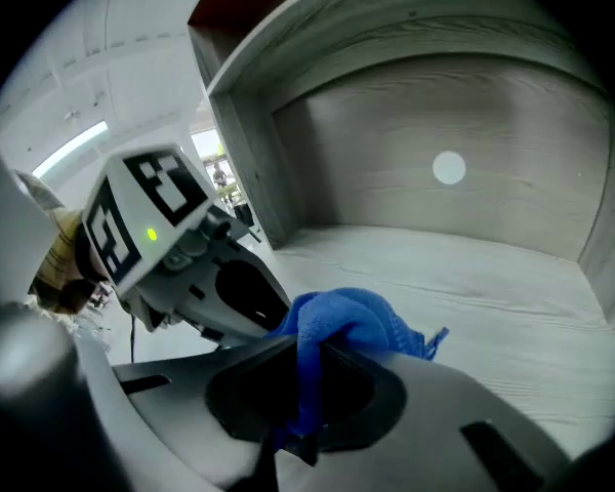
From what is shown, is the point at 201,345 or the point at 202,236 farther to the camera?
the point at 201,345

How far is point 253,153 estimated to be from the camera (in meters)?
0.27

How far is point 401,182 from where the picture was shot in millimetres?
230

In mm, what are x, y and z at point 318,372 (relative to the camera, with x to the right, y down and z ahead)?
(7, 82, 83)

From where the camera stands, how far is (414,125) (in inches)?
6.59

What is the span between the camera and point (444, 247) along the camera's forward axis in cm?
19.5

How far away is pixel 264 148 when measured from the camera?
0.951 feet

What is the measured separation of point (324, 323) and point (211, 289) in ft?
0.28

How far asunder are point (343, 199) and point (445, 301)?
0.26 meters

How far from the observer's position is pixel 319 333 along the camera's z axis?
0.09 m

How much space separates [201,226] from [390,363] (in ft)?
0.49

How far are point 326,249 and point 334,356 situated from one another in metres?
0.21

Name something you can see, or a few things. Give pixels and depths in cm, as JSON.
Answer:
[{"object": "cloth", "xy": [342, 319], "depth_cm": 9.2}, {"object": "side panel", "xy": [241, 155], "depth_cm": 25.5}]

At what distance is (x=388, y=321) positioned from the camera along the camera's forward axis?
0.10 metres

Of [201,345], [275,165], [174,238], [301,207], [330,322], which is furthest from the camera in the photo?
[301,207]

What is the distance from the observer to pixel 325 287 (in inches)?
8.05

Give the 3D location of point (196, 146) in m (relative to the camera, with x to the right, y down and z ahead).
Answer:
(-2.638, -2.402, 2.905)

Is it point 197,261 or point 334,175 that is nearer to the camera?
point 197,261
